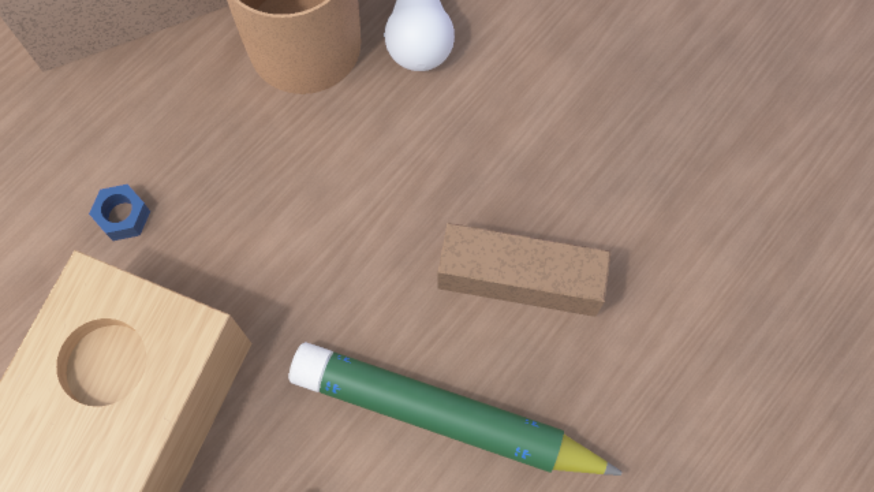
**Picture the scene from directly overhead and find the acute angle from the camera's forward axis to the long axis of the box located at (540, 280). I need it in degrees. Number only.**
80

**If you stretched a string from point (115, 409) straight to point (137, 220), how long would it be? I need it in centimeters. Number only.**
9

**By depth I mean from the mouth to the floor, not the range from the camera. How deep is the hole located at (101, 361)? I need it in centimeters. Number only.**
1

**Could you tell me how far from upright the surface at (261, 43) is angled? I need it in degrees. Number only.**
1

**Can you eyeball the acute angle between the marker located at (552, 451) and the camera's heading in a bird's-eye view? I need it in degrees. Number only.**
72

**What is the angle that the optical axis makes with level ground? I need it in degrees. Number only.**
71

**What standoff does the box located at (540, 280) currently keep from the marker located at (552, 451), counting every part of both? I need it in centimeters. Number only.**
4

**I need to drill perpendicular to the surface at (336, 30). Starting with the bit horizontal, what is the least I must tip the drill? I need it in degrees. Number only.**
1

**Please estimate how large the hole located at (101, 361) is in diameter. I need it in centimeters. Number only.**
3

